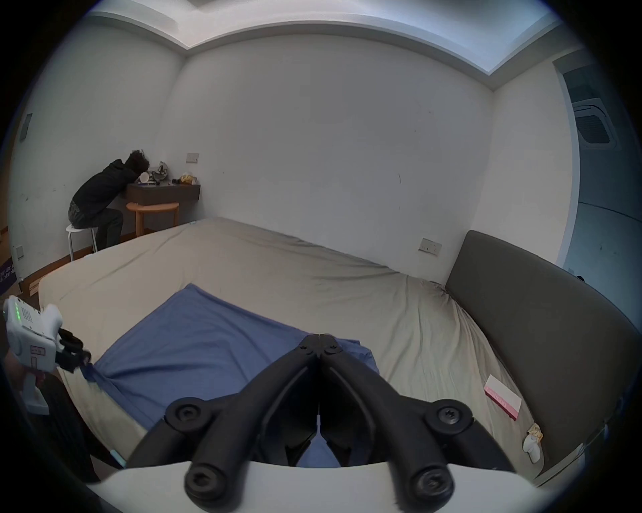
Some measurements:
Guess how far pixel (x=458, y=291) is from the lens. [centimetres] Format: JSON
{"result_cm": 109.7}
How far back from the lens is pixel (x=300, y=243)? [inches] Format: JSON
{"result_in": 53.1}
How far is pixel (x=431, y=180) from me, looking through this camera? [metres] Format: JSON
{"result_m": 1.146}
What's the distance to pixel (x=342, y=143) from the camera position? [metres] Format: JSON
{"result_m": 1.176}
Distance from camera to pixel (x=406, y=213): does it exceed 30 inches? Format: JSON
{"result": true}
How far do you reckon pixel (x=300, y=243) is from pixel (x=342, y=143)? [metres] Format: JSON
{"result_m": 0.779}
